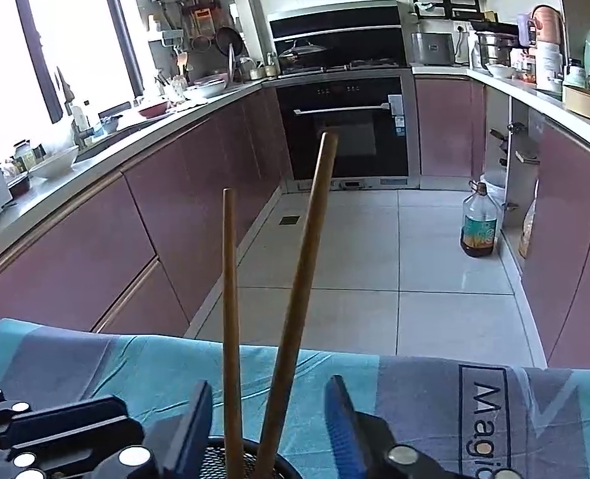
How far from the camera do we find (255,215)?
208.3 centimetres

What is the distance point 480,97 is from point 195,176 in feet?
5.184

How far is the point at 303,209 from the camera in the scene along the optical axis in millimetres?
2290

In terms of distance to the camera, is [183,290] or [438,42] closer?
[183,290]

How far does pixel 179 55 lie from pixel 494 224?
2092mm

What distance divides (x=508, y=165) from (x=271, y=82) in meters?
1.471

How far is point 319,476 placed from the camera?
0.198 meters

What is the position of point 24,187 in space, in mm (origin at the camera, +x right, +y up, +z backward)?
(-842, 206, -900)

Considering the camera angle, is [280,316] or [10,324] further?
[280,316]

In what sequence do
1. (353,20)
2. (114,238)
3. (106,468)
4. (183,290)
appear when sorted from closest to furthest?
(106,468) < (114,238) < (183,290) < (353,20)

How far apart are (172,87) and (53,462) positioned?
88.14 inches

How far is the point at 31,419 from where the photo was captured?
3.89 inches

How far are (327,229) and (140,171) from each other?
117.1 centimetres

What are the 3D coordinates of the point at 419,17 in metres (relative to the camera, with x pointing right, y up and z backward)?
(0.909, 1.638, -2.133)

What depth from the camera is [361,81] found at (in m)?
2.016

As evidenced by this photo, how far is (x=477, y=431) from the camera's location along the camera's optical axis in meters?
0.202

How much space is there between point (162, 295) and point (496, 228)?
4.880 feet

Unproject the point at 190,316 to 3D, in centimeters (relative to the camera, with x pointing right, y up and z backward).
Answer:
(-41.0, -29.6, -134.6)

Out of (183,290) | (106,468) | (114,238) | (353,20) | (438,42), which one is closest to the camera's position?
(106,468)

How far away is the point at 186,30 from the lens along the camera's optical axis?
2.218 m

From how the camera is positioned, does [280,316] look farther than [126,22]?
No

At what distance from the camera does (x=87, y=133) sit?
1379 millimetres

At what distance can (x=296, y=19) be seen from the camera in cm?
228.3
